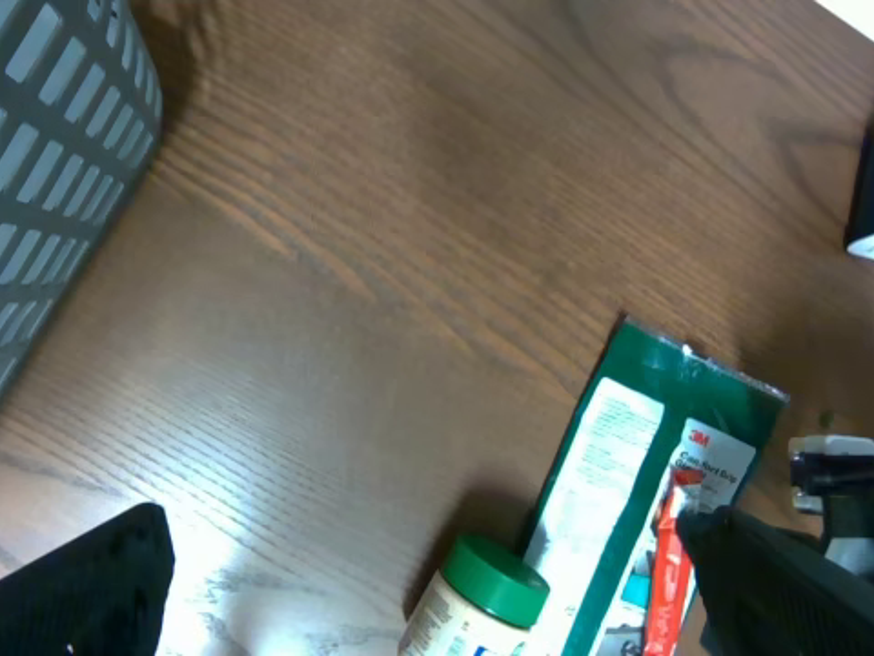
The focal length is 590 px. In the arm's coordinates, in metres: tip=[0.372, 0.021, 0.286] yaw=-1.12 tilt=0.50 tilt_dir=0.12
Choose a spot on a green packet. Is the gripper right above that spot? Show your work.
Green packet: at (670, 410)
Where the gripper would land: (348, 386)
Error right in the picture: about 0.221 m
Error up in the picture: about -0.016 m
Picture right, in the arm's axes = (cos(yaw), sin(yaw)) = (cos(-1.12), sin(-1.12)) = (0.436, -0.900)
Picture up, in the arm's axes = (-sin(yaw), cos(yaw)) = (0.900, 0.436)
Move = error right * picture right + error up * picture up = 0.221 * (0.436, -0.900) + (-0.016) * (0.900, 0.436) = (0.082, -0.206) m
Target = tip + move = (0.372, 0.021) + (0.082, -0.206) = (0.454, -0.185) m
Length of the move = sqrt(0.082^2 + (-0.206)^2) = 0.222 m
Lined up (within 0.02 m)? 0.222 >= 0.02, so no
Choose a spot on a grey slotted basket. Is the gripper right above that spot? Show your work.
Grey slotted basket: at (2, 97)
Where the gripper would land: (348, 386)
Error right in the picture: about -0.119 m
Error up in the picture: about 0.108 m
Picture right, in the arm's axes = (cos(yaw), sin(yaw)) = (cos(-1.12), sin(-1.12)) = (0.436, -0.900)
Picture up, in the arm's axes = (-sin(yaw), cos(yaw)) = (0.900, 0.436)
Move = error right * picture right + error up * picture up = -0.119 * (0.436, -0.900) + 0.108 * (0.900, 0.436) = (0.045, 0.154) m
Target = tip + move = (0.372, 0.021) + (0.045, 0.154) = (0.417, 0.175) m
Length of the move = sqrt(0.045^2 + 0.154^2) = 0.160 m
Lined up (within 0.02 m)? 0.160 >= 0.02, so no
